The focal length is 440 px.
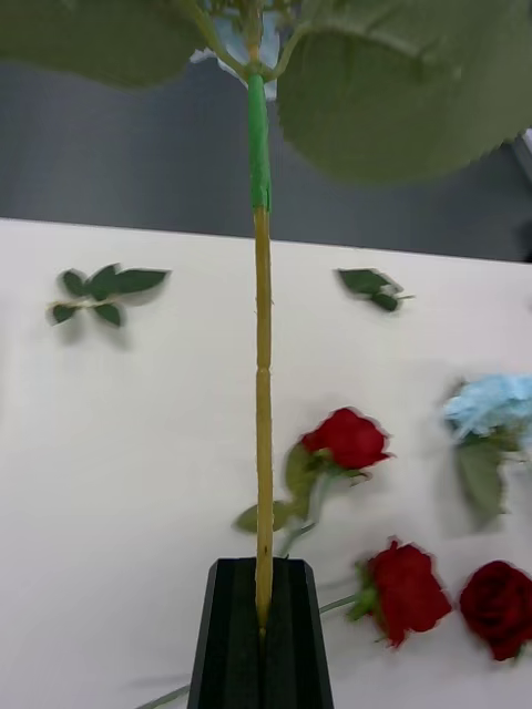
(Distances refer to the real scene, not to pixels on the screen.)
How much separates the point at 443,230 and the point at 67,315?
1906 millimetres

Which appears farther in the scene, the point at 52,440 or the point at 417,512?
the point at 417,512

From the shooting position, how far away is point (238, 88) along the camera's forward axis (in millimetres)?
2019

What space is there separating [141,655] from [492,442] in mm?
460

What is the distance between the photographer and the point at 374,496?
49.6 cm

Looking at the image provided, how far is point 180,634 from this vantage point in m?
0.387

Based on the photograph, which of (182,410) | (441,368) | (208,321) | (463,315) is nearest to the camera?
(182,410)

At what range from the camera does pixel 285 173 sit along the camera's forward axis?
72.83 inches

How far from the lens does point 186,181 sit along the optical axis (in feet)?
5.494

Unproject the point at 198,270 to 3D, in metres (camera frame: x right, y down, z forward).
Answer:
(-0.085, -0.111, 0.574)

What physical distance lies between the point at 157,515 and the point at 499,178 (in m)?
2.563

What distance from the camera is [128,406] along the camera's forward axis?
46.8 centimetres

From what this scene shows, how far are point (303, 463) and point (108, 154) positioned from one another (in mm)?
1568

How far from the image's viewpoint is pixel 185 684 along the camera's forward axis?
371mm

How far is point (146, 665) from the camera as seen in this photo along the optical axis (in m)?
0.370

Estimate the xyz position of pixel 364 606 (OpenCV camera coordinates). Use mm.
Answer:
(97, 244, 417)

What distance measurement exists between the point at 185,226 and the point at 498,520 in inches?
54.03

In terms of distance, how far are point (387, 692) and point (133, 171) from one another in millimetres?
1696

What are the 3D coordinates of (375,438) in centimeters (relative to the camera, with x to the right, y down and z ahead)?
(11.6, 8.7, 45.2)

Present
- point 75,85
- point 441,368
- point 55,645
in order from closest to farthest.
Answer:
1. point 55,645
2. point 441,368
3. point 75,85

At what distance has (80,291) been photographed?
1.661ft

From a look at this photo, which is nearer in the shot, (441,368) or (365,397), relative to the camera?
(365,397)

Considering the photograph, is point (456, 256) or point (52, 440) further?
point (456, 256)
